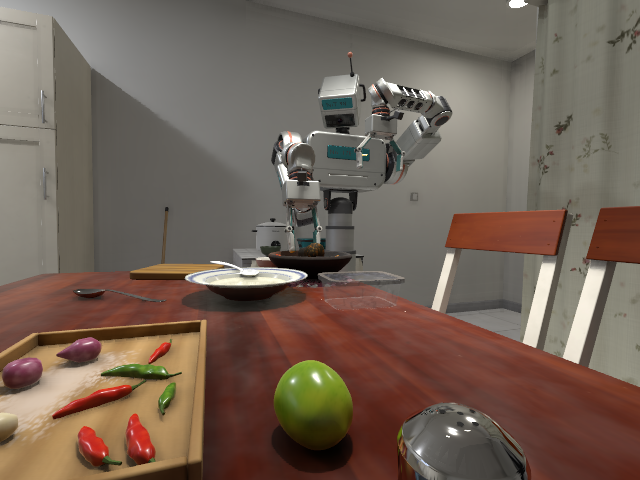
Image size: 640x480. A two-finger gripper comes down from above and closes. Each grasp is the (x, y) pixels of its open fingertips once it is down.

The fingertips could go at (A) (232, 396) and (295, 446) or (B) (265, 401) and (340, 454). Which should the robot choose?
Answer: B

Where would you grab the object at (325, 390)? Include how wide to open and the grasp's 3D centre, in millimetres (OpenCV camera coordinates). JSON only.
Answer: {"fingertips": [[270, 394], [364, 450]], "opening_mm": 84, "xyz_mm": [-6, 114, 206]}

